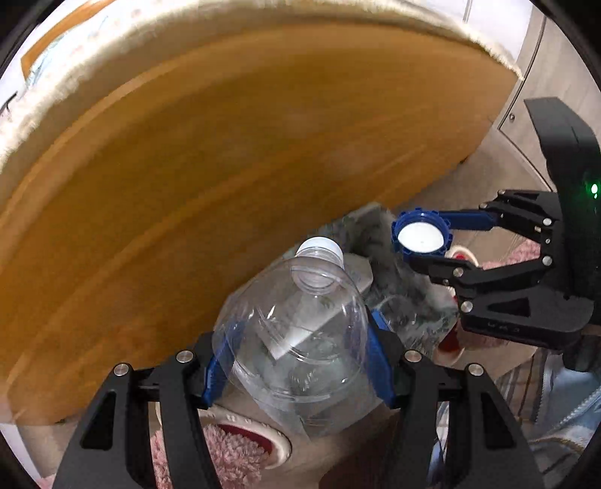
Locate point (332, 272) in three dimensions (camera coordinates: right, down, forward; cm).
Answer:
(1.8, 0.9, 11.5)

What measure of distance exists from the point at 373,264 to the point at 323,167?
0.250m

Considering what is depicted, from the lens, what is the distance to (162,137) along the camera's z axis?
0.083 meters

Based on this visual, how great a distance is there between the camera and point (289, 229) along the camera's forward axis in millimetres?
231

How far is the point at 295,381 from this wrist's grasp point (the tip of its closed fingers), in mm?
39

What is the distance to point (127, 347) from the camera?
0.667 ft

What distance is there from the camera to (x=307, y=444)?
331 mm

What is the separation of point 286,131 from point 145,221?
10.0 centimetres

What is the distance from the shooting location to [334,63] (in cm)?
9.8

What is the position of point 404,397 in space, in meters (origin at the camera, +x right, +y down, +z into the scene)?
(0.036, 0.048, 0.060)

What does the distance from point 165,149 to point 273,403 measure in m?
0.139

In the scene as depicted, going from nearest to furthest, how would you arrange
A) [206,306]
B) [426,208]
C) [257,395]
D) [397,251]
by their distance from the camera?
1. [257,395]
2. [397,251]
3. [206,306]
4. [426,208]

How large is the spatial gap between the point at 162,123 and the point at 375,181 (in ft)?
0.795

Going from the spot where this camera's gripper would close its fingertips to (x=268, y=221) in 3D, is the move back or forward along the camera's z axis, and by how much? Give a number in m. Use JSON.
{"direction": "forward", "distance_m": 0.064}

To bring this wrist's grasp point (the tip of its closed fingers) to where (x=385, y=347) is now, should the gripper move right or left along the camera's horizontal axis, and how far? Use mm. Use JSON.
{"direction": "right", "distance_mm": 35}

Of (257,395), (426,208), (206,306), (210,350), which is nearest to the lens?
(210,350)

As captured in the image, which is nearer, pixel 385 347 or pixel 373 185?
pixel 385 347

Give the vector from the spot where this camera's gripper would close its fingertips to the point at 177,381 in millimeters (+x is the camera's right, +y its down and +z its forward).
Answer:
(-39, 6, -71)

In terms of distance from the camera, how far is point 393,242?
0.174m

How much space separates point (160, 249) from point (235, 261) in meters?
0.086

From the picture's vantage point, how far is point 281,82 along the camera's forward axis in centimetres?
9.5

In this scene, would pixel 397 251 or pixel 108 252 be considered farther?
pixel 397 251

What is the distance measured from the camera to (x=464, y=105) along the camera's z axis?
226 millimetres

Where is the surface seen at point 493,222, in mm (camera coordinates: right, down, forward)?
(147, -24, 127)

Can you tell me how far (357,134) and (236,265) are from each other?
162 millimetres

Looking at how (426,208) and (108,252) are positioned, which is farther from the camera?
(426,208)

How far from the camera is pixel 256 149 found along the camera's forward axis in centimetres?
12.5
